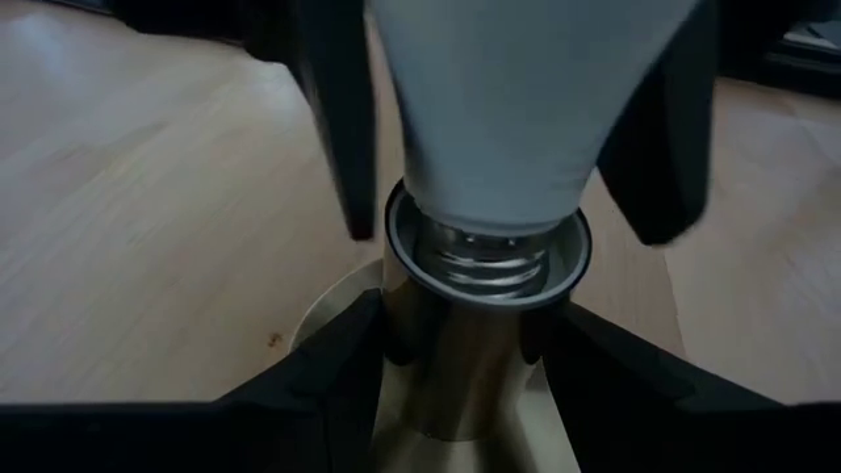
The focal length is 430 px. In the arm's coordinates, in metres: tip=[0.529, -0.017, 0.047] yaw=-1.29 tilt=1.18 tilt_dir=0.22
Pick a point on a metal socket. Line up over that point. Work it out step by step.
Metal socket: at (480, 327)
Where the gripper would land: (435, 394)
Offset right in the picture ≈ -0.003 m
Offset up in the picture ≈ -0.020 m (measured parallel to the ground, though from here the point appears above the landing spot)
Picture right, in the arm's axes = (cos(yaw), sin(yaw)) = (cos(-1.29), sin(-1.29)) = (0.277, -0.961)
Picture up, in the arm's axes = (-sin(yaw), cos(yaw)) = (0.961, 0.277)
Move = offset right × picture right + offset up × picture up = -0.003 × (0.277, -0.961) + (-0.020) × (0.961, 0.277) = (-0.020, -0.003) m
Target = tip + move = (0.529, -0.017) + (-0.020, -0.003) = (0.509, -0.020) m
Length of the move = √((-0.020)² + (-0.003)²) = 0.02022 m
Lined up before moving (within 0.02 m)? 0.02022 ≥ 0.02, so no
